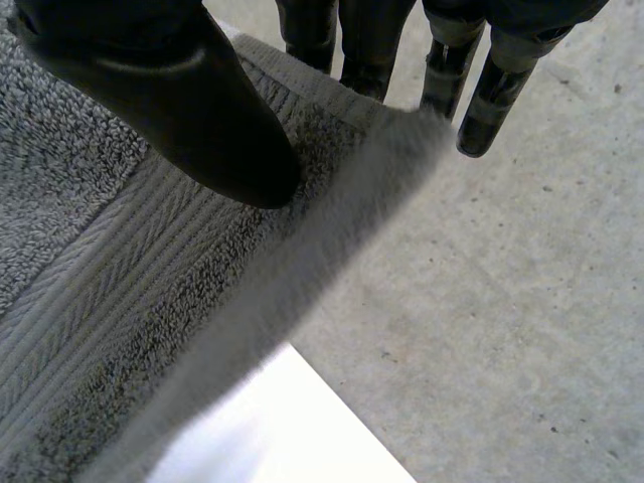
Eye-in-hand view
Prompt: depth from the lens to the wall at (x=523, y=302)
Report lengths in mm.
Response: 562 mm

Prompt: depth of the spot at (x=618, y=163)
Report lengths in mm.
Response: 522 mm

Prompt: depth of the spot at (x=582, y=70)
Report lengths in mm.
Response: 531 mm

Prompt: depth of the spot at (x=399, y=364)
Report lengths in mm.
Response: 617 mm

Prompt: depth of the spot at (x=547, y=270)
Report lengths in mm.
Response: 552 mm

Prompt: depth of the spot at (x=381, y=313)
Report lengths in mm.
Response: 623 mm

